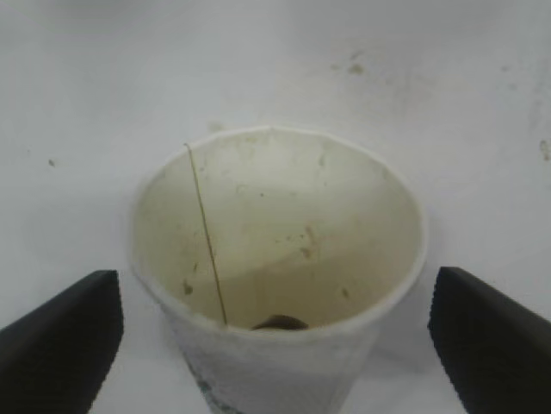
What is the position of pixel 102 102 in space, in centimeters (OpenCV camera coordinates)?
(-7.3, -3.8, 18.4)

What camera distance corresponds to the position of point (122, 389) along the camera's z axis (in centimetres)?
30.9

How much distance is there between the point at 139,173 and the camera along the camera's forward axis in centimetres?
20.1

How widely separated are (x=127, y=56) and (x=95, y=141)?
0.146 ft

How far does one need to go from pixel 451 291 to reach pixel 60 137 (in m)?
0.172

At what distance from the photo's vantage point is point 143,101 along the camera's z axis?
180 millimetres

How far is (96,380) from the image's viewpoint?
0.356ft

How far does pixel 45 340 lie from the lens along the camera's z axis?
86mm

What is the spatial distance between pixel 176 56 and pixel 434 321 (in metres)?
0.127

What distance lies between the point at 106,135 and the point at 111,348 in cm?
10.6

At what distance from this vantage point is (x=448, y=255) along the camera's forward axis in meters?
0.183

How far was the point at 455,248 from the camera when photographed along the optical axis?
7.13 inches

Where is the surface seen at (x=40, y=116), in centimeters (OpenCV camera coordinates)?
(-10.4, -3.4, 19.4)

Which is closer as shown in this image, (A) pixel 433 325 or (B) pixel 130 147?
(A) pixel 433 325

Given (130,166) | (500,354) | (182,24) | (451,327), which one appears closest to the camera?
(500,354)

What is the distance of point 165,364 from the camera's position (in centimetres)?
28.9

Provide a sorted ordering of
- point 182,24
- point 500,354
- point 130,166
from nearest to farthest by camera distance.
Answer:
point 500,354
point 182,24
point 130,166

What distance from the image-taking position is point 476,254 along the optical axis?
180 millimetres

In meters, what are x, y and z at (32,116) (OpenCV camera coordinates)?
(-0.108, -0.034, 0.194)

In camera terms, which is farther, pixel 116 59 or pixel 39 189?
pixel 39 189

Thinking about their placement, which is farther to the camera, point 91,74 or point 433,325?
point 91,74

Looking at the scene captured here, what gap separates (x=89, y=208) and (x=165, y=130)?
0.064 meters
